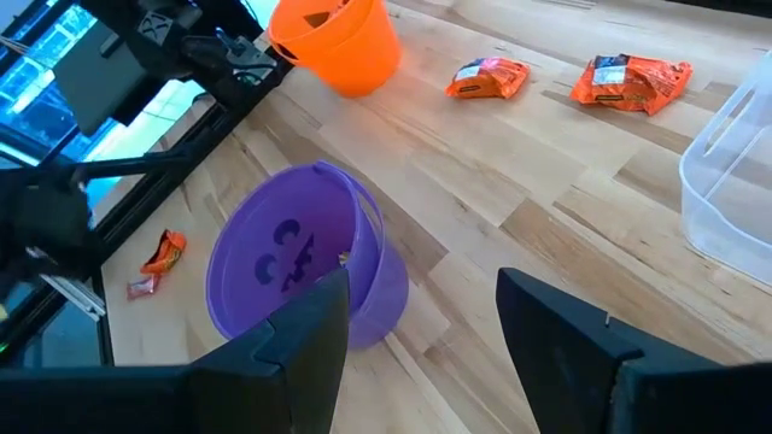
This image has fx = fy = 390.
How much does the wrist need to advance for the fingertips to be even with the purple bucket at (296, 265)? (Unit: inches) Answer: 10.0 inches
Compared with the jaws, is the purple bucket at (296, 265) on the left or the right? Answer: left
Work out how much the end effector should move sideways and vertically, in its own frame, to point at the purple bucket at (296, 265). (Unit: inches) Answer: left 4.3 inches, down 4.9 inches
